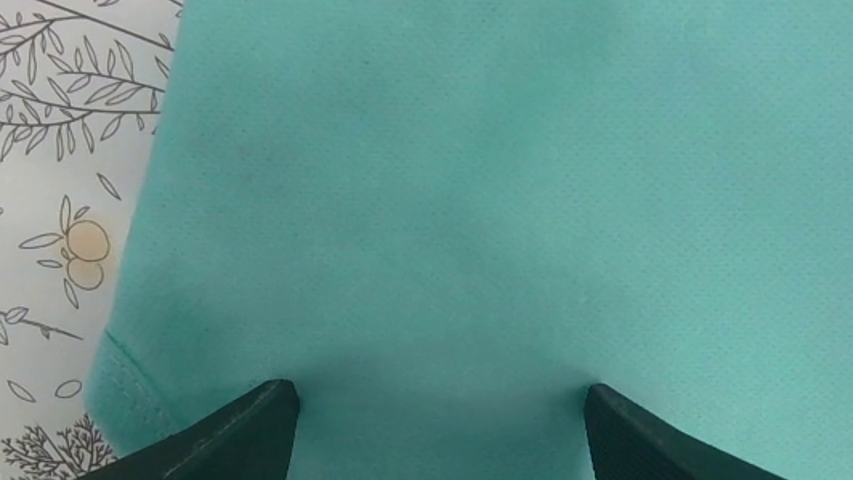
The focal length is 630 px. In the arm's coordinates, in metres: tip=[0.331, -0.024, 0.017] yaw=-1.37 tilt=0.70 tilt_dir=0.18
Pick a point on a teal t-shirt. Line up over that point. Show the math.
Teal t-shirt: pixel (473, 175)
Going straight down, the gripper lands at: (435, 393)
Gap right in the picture ≈ 0.008 m
Gap up in the picture ≈ 0.051 m
Picture right, in the arm's axes = (cos(yaw), sin(yaw)) = (cos(-1.37), sin(-1.37)) = (0.199, -0.980)
Picture up, in the arm's axes = (-sin(yaw), cos(yaw)) = (0.980, 0.199)
Move = gap right × picture right + gap up × picture up = 0.008 × (0.199, -0.980) + 0.051 × (0.980, 0.199) = (0.052, 0.002) m
Target = tip + move = (0.331, -0.024) + (0.052, 0.002) = (0.383, -0.022) m
Distance to move = √(0.052² + 0.002²) = 0.052 m
Lined up already (within 0.02 m)? 0.052 ≥ 0.02, so no
